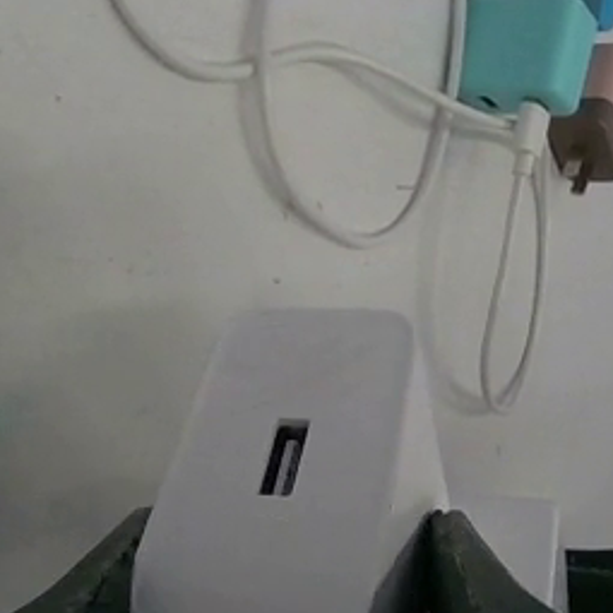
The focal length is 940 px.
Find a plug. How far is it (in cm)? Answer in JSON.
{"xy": [590, 143], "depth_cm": 39.2}
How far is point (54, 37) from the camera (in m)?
0.184
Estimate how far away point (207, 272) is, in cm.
23.2
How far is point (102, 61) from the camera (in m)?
0.195
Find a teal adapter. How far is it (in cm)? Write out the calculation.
Position in the image: (532, 10)
Endpoints: (467, 30), (594, 41)
Span in the image = √((594 − 467)² + (41 − 30)²) = 127 px
Actual span ≈ 4.2 cm
Distance from the camera = focal length × actual span ÷ span in the image = 940 × 4.2 ÷ 127 = 31.1 cm
